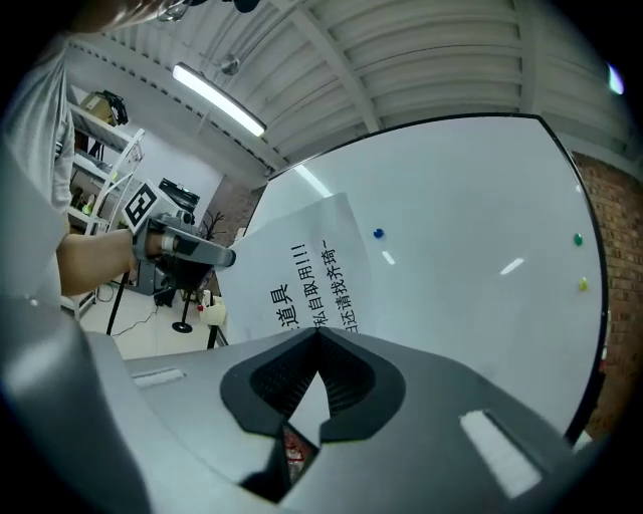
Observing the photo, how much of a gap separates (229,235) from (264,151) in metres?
1.519

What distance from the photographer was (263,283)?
7.58 inches

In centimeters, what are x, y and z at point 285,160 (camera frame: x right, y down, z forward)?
(-58.0, -153.2, 220.1)

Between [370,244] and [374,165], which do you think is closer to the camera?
[370,244]

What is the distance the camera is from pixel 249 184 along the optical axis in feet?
7.842

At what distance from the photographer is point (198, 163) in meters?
3.472

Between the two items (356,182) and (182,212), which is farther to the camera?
(356,182)

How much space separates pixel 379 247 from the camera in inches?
11.22

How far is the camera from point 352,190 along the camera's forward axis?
38.2 centimetres

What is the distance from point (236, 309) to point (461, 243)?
35.8 centimetres

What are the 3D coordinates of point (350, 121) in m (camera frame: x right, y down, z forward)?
(0.310, -1.446, 1.332)

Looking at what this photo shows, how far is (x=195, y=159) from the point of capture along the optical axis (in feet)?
11.080

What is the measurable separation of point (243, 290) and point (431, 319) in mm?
278

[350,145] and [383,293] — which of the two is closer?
[383,293]

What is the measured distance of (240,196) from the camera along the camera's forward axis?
2847 millimetres

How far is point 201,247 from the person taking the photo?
165mm

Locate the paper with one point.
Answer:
(301, 266)

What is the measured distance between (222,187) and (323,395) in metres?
5.867
